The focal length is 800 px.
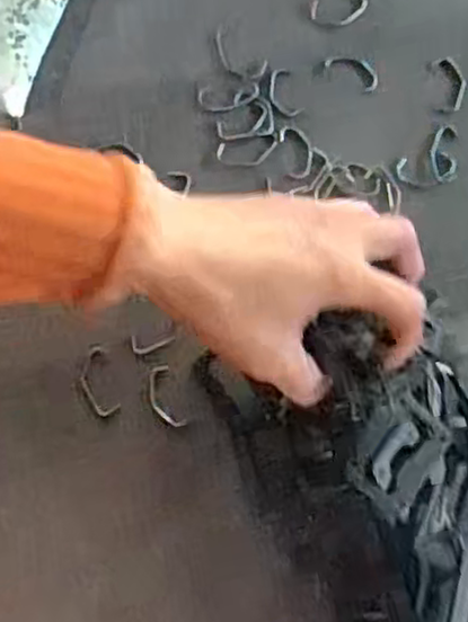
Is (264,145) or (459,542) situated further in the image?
(264,145)

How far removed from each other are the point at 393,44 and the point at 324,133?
71 mm

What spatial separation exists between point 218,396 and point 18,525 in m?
0.130

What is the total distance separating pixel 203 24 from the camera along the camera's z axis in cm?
48.4

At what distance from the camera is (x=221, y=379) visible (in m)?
0.444

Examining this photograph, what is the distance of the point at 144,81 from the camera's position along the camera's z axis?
0.482m

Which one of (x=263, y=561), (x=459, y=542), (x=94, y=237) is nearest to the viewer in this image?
(x=94, y=237)

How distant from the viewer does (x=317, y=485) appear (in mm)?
435

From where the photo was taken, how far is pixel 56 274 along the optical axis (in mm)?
298

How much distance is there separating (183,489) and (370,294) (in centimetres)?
18.2

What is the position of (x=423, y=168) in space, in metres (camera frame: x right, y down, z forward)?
(0.112, -0.084, 0.459)

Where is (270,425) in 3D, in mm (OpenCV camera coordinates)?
(20, 61, 440)

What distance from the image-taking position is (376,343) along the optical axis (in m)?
0.364

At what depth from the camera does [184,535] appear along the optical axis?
0.449 m

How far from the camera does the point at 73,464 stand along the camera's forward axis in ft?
1.511

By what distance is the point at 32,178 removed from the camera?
0.289m

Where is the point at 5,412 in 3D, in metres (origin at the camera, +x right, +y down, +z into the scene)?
(-0.127, 0.056, 0.465)

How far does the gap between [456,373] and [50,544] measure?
0.238 meters

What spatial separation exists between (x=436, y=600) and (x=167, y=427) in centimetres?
16.5

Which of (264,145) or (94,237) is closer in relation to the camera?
(94,237)

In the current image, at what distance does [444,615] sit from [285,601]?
8.2 cm

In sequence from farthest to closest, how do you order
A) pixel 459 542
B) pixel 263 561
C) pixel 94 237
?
pixel 263 561, pixel 459 542, pixel 94 237
